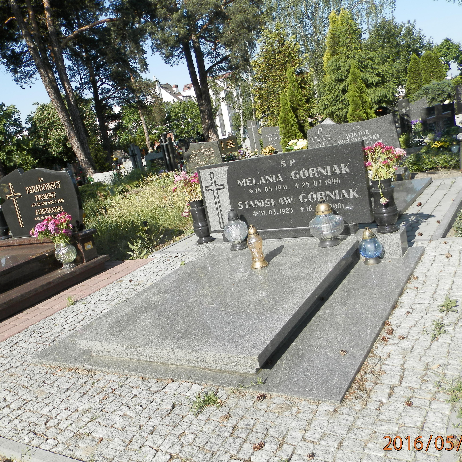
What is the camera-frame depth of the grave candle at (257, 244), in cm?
343.9
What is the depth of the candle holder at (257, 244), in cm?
343.9
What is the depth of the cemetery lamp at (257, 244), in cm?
343.9
